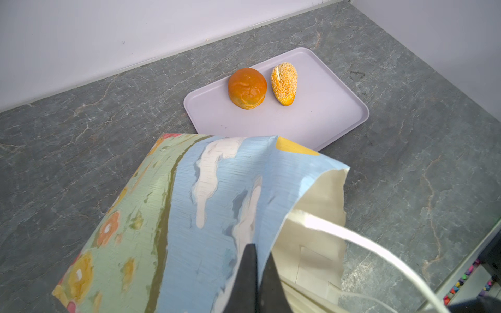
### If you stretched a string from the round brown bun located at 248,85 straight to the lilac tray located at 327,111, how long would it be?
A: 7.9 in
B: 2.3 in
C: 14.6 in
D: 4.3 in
A

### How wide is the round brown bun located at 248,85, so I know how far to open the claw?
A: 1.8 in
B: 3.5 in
B

